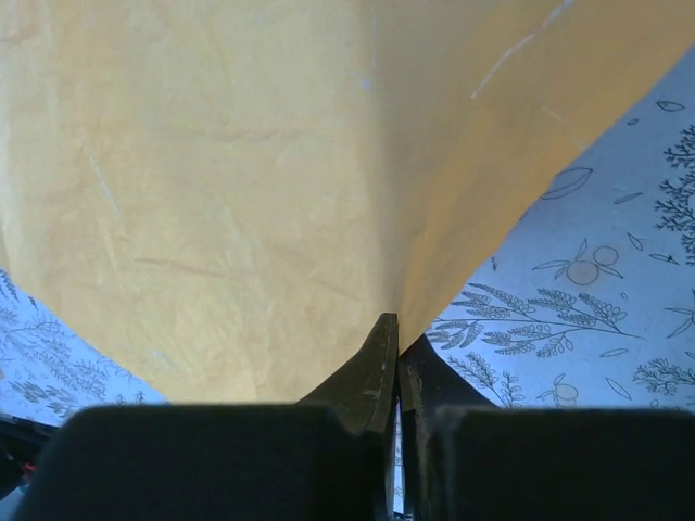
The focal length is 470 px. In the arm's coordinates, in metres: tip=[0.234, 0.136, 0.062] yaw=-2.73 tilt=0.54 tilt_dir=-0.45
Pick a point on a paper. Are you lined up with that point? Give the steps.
Paper: pixel (242, 173)
Going straight down, the gripper lands at: (446, 256)
Gap right in the image ~ -0.098 m
Gap up in the image ~ 0.025 m
Image right, in the arm's axes = (cos(yaw), sin(yaw)) = (cos(-2.73), sin(-2.73)) = (-0.916, -0.400)
Image up, in the arm's axes = (-sin(yaw), cos(yaw)) = (0.400, -0.916)
Move = gap right * image right + gap up * image up = -0.098 * (-0.916, -0.400) + 0.025 * (0.400, -0.916) = (0.100, 0.016) m
New position = tip + move = (0.234, 0.136) + (0.100, 0.016) = (0.334, 0.152) m
Distance to move = sqrt(0.100**2 + 0.016**2) = 0.101 m
Lined up (within 0.02 m)? 0.101 >= 0.02, so no
